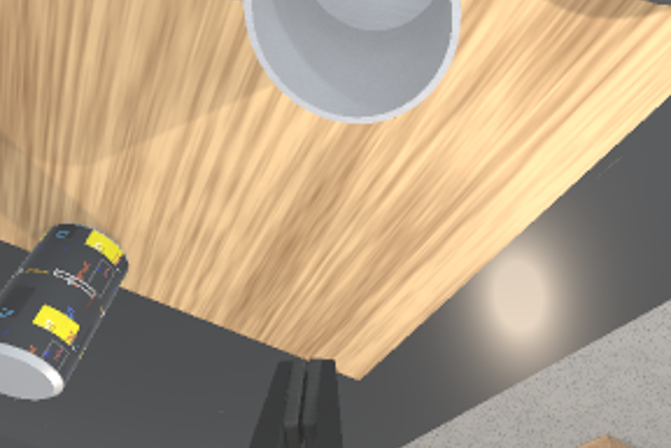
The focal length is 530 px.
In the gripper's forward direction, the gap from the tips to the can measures 0.226 m.
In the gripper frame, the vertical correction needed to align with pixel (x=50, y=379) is 0.169 m down.
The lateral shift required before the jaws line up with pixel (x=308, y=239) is 0.029 m to the left.
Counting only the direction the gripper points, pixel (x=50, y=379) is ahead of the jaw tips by 0.199 m.
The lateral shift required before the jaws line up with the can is 0.202 m to the left.
